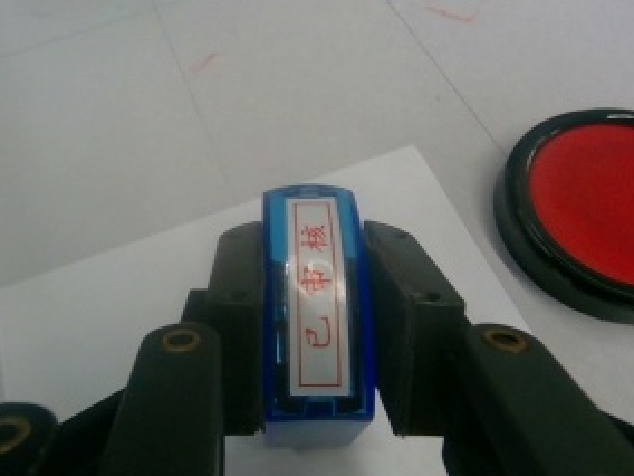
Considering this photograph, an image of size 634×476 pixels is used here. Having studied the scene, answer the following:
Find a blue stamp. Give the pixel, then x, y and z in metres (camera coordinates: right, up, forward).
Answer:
(322, 309), at (0.001, -0.012, 0.084)

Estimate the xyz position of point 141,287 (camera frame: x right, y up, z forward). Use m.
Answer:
(-0.055, -0.016, 0.149)

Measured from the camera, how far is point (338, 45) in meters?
0.195

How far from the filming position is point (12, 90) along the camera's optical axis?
0.184 m

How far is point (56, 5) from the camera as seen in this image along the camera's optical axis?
20.5 centimetres

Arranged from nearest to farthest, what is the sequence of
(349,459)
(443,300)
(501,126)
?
(443,300)
(349,459)
(501,126)

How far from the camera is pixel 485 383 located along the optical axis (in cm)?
6.5

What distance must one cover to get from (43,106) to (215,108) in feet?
0.225

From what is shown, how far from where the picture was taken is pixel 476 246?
157 millimetres

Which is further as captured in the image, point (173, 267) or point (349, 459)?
point (173, 267)

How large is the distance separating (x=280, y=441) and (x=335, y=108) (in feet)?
0.411

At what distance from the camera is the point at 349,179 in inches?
6.59

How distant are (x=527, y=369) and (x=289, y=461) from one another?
8.2 centimetres

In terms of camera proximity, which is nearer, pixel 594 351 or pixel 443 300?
pixel 443 300

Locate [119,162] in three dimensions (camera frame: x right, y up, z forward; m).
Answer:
(-0.072, 0.028, 0.169)

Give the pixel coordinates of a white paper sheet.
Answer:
[110, 305]

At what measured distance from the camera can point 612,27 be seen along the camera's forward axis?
20.1 cm

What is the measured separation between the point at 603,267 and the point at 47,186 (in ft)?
0.584

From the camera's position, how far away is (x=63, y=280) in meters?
0.149
